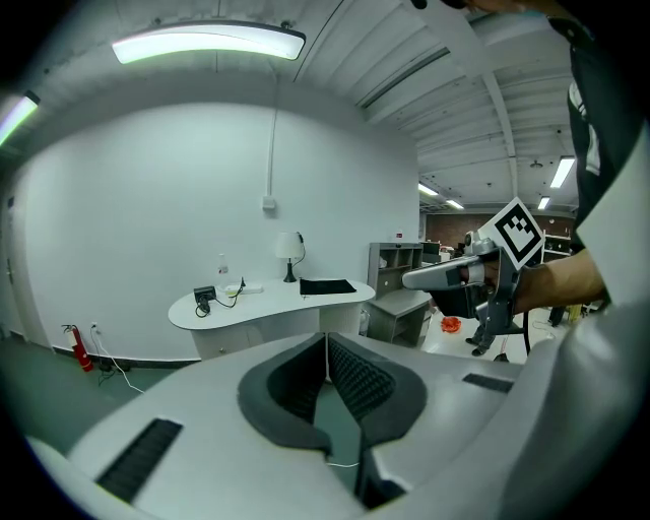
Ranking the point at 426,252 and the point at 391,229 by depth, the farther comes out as the point at 426,252.
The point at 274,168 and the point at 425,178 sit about 3.4 m from each other.
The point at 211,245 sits 0.9 m from the camera.
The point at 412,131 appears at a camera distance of 1.5 m.
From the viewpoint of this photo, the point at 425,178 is 2.8 m away.
